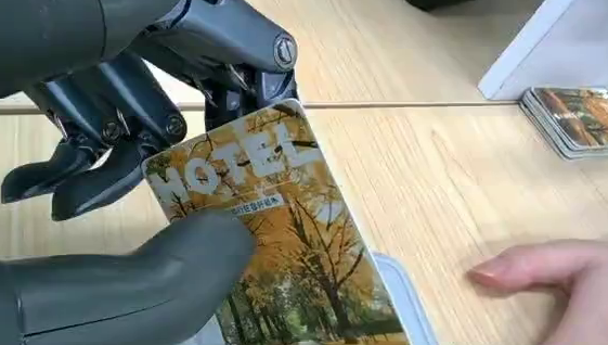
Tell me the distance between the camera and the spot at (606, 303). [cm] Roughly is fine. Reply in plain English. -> In camera coordinates, the spot at (606, 303) has a depth of 19 centimetres.
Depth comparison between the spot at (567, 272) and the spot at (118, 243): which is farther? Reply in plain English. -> Of the two, the spot at (567, 272) and the spot at (118, 243), the farther is the spot at (567, 272).
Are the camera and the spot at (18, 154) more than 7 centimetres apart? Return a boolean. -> True
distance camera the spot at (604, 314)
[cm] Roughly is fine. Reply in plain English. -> The range from the camera to the spot at (604, 314) is 19 centimetres.
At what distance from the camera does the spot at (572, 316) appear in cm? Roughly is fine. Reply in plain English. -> The distance between the lens and the spot at (572, 316) is 19 centimetres.
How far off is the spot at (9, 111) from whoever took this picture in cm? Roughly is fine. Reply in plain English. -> From where the picture was taken, the spot at (9, 111) is about 19 centimetres away.
